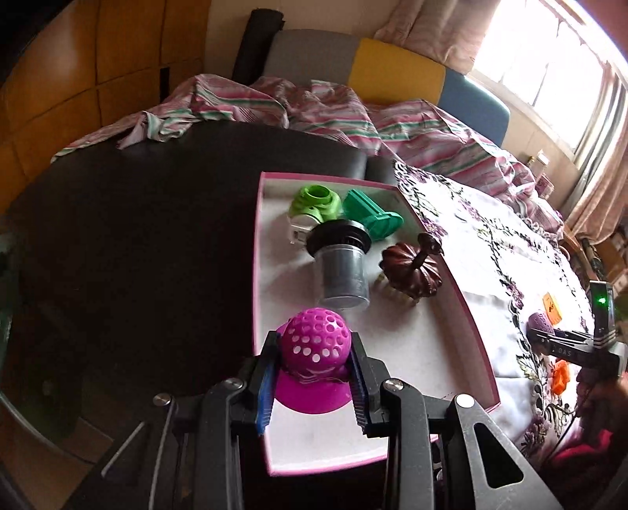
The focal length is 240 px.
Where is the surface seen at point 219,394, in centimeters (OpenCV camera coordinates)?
(-3.0, 3.9, 6.7)

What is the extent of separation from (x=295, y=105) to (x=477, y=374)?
784 mm

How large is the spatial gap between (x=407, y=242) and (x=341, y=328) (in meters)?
0.215

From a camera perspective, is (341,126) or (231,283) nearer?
(231,283)

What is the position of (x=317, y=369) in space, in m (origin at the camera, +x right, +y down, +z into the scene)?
(0.002, 0.037, 0.089)

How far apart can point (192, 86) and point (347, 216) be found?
0.650m

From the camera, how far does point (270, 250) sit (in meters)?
0.233

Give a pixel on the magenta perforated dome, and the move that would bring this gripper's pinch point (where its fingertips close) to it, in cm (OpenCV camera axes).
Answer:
[316,341], offset (0.2, -0.8, -3.7)

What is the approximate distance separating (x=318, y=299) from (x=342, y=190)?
178 millimetres

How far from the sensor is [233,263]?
0.736ft

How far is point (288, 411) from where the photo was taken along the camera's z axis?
146 millimetres

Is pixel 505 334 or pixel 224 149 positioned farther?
pixel 224 149

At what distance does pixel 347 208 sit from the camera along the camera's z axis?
26.9 cm

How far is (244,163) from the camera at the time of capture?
349mm

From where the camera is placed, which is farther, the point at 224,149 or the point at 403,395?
the point at 224,149

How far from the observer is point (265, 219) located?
0.259 m

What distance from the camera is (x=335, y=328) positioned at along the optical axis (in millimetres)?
100

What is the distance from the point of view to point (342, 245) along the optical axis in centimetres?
18.9
